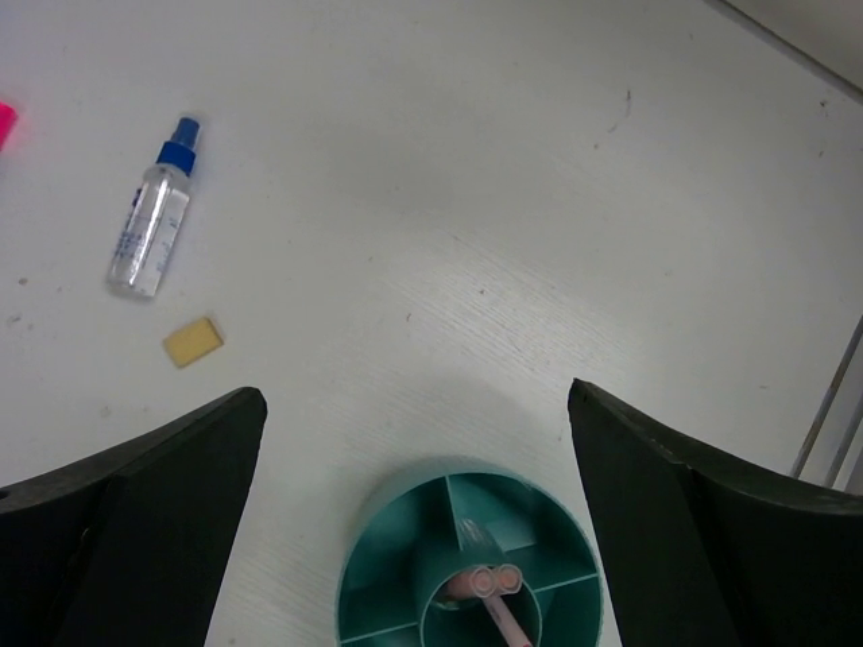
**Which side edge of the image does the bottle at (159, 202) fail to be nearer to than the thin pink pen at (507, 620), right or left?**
right

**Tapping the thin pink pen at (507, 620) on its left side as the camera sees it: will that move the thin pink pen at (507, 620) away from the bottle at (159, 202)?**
yes

